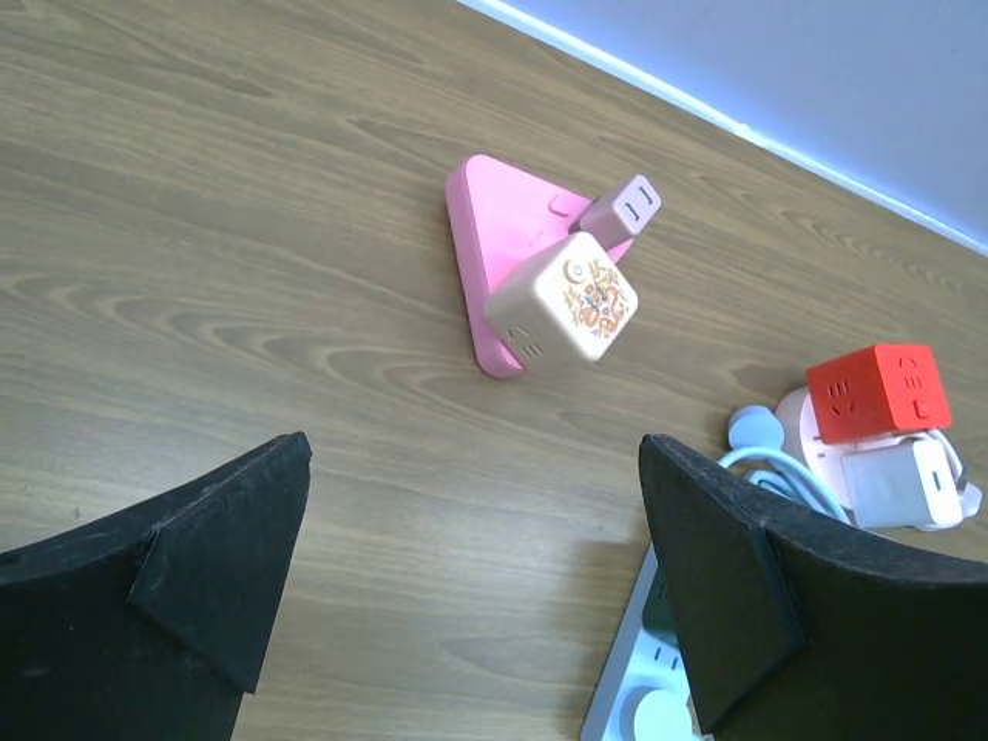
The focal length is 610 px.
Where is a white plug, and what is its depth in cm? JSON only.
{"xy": [564, 304], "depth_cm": 31.1}
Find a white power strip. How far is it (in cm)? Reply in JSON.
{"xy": [642, 690], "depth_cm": 33.4}
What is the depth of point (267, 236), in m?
0.356
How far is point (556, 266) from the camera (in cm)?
31.3
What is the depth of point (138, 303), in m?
0.319
